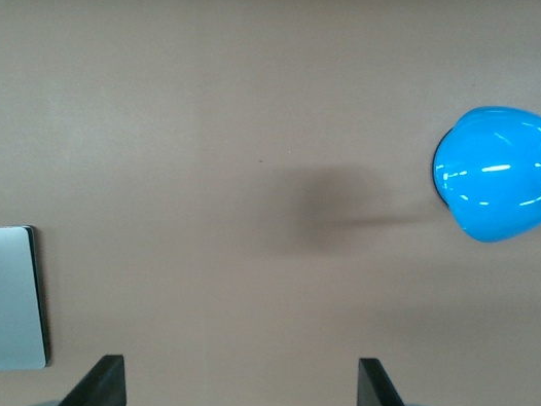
Compute the depth of pixel [338, 400] in camera coordinates. (Unit: centimetres) Digits only.
58.0

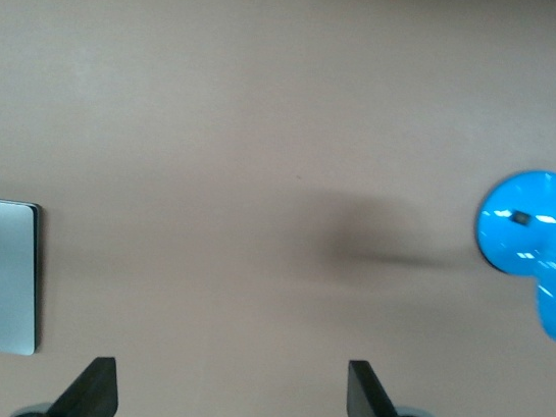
Compute the depth of pixel [411, 14] in camera coordinates. (Unit: centimetres) Digits only.
48.7

